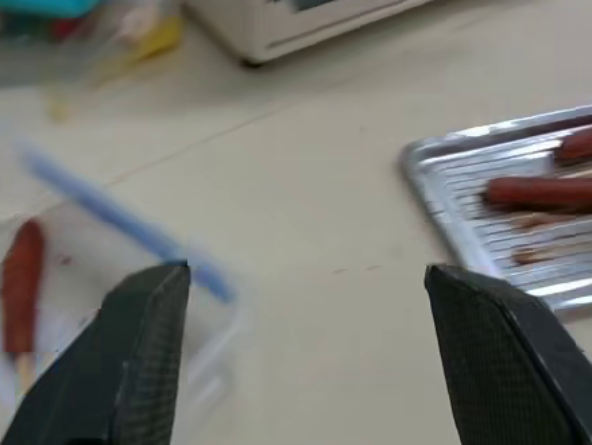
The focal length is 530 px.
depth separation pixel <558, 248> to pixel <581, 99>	9.7cm.
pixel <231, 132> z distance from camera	38.0cm.
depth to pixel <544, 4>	48.6cm.
